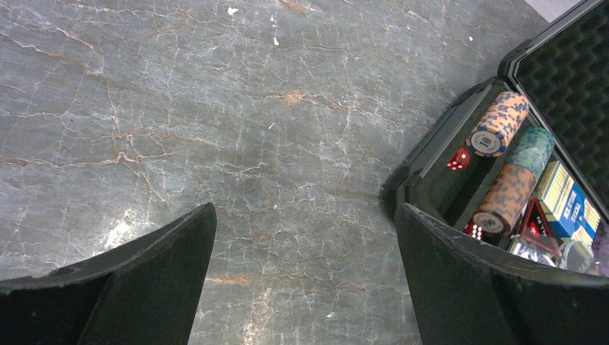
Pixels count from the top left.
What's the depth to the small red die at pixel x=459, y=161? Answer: Estimated at 29.9 cm.
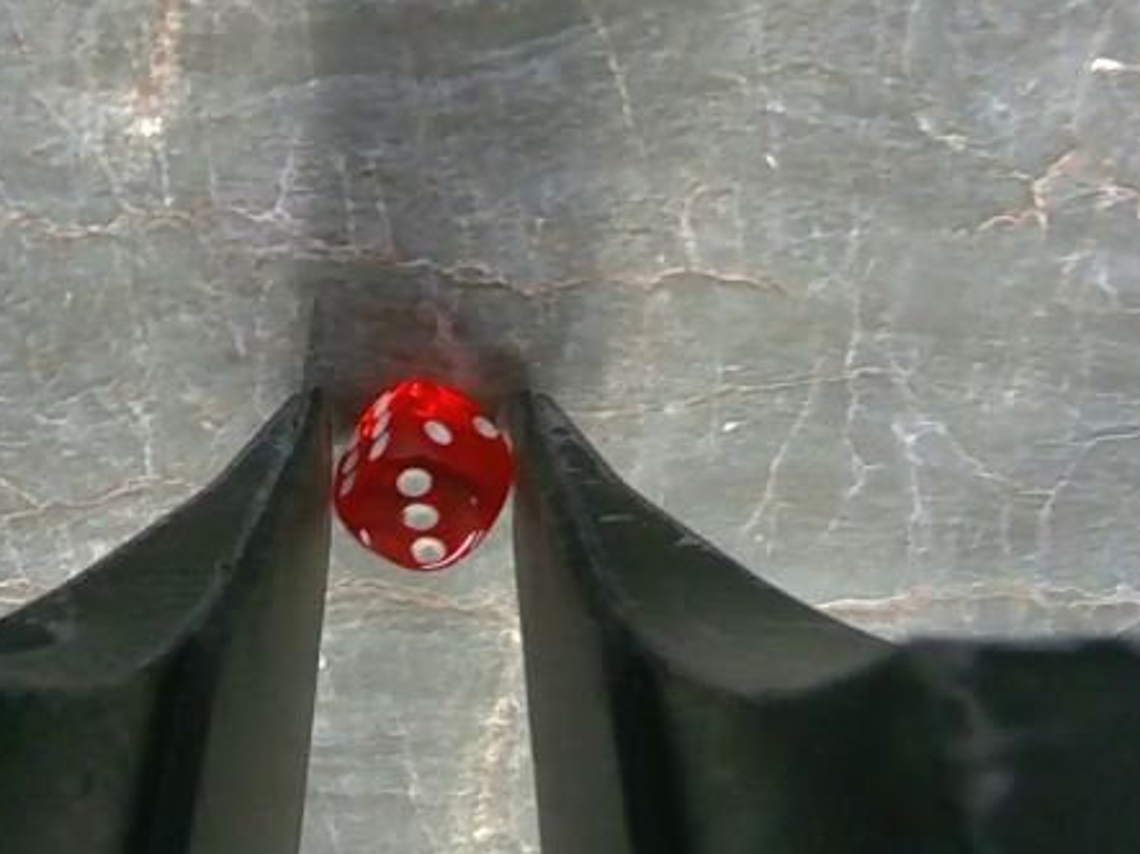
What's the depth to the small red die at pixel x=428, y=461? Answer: Estimated at 13.9 cm.
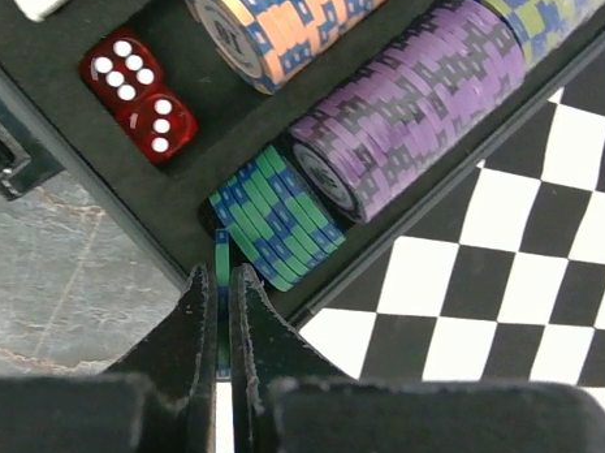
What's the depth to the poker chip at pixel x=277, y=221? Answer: Estimated at 16.1 cm.
